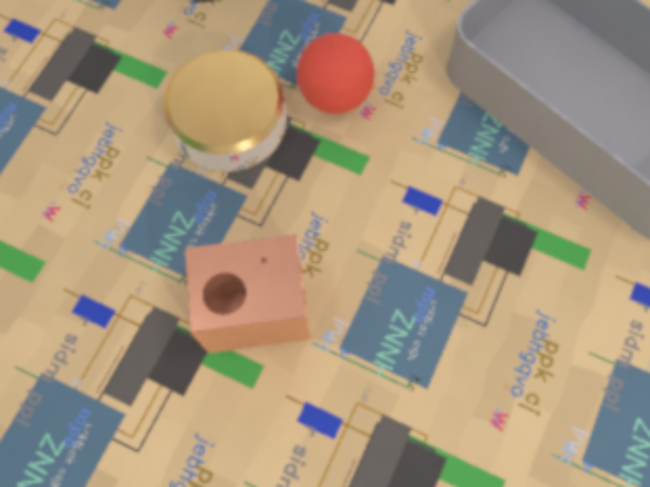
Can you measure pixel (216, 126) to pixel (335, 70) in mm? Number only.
91

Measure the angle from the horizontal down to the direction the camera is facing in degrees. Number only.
70

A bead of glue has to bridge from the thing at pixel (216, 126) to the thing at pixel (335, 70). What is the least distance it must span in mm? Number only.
12

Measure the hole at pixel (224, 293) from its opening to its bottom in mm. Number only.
42

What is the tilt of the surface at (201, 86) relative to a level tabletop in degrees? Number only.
0

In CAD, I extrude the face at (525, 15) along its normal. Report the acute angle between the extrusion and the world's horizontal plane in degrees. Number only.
90

